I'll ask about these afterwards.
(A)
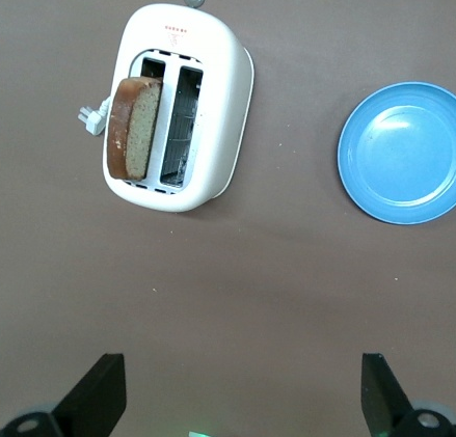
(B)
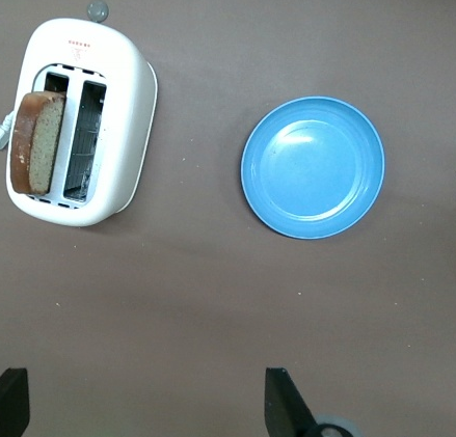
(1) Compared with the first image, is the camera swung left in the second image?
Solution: no
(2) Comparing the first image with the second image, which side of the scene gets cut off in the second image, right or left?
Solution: left
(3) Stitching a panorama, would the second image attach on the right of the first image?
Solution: yes
